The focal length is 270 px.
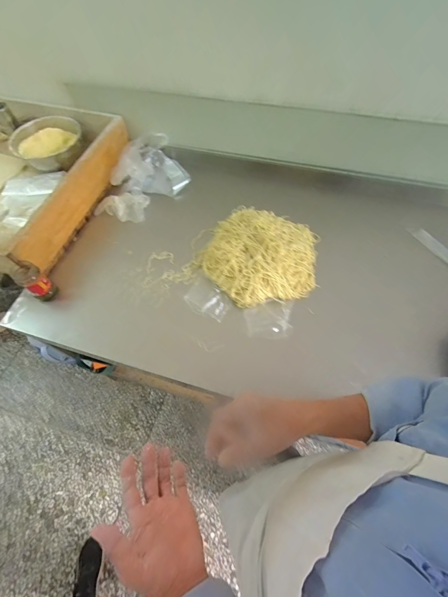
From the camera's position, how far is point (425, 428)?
0.865ft

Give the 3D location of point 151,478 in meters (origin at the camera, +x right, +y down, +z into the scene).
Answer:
(-0.101, 0.249, 0.371)

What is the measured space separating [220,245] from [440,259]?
0.65 meters

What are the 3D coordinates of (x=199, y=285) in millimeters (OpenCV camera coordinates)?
(-72, -38, 797)

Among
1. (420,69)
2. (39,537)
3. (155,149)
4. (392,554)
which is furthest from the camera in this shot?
(39,537)

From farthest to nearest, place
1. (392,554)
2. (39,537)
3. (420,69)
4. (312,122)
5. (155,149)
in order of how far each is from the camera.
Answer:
1. (39,537)
2. (155,149)
3. (312,122)
4. (420,69)
5. (392,554)

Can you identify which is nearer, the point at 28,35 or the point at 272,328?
the point at 272,328

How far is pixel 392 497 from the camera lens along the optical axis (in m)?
0.22

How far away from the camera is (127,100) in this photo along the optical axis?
94.4 centimetres

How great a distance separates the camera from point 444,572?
5.97 inches

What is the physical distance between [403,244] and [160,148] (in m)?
0.90

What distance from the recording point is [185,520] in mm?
333

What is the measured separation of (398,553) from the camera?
0.578ft

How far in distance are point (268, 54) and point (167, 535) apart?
1370mm

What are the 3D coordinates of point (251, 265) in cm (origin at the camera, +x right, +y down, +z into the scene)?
(7.5, -9.0, 73.0)

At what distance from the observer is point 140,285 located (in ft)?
2.61

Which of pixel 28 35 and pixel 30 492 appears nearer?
pixel 28 35

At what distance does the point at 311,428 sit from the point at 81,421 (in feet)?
4.55

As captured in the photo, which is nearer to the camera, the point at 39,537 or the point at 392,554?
the point at 392,554

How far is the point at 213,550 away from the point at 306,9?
1.88 m

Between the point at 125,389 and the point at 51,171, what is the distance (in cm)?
104.0

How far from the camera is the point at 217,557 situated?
3.497 ft

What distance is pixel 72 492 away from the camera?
1.20m
